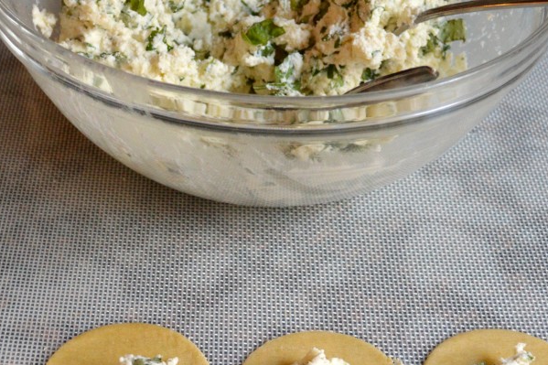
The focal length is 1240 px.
In this image, the depth of the spoon in bowl seen at [397, 80] is roughly 0.480 metres.
